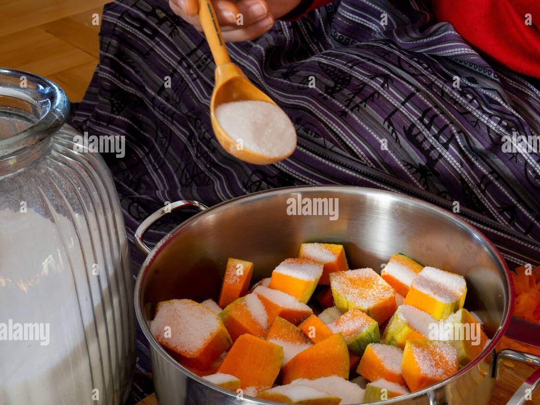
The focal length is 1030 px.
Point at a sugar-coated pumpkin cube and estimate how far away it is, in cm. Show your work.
Position in the image: (299, 395)
Endpoints: (258, 393), (340, 399)
Size in the image = √((340 − 258)² + (399 − 393)²) = 82 px
Actual size ≈ 5.0 cm
Depth = focal length × actual size ÷ size in the image = 1030 × 5.0 ÷ 82 = 62.8 cm
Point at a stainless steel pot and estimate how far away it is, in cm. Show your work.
Position in the image: (362, 246)
Endpoints: (141, 271), (509, 305)
Size in the image = √((509 − 141)² + (305 − 271)²) = 370 px
Actual size ≈ 27.5 cm
Depth = focal length × actual size ÷ size in the image = 1030 × 27.5 ÷ 370 = 76.6 cm
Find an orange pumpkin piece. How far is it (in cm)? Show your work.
Position in the image: (190, 333)
Endpoints: (156, 309), (220, 354)
Size in the image = √((220 − 156)² + (354 − 309)²) = 78 px
Actual size ≈ 5.4 cm
Depth = focal length × actual size ÷ size in the image = 1030 × 5.4 ÷ 78 = 71.3 cm
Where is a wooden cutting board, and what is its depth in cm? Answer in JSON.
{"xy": [502, 393], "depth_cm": 74.8}
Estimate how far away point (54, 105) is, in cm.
62.4
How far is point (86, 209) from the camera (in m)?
0.646
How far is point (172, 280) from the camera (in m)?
0.753
